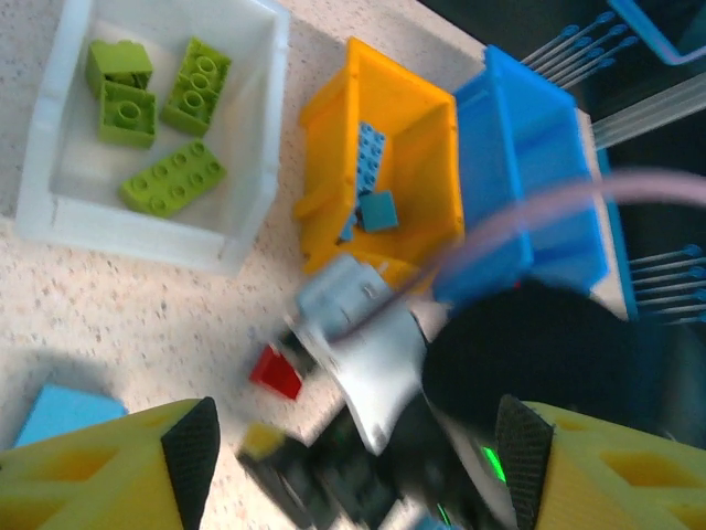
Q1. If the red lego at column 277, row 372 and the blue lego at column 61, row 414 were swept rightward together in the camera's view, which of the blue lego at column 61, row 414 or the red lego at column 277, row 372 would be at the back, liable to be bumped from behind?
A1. the blue lego

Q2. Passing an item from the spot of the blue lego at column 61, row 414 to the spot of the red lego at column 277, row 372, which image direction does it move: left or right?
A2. right

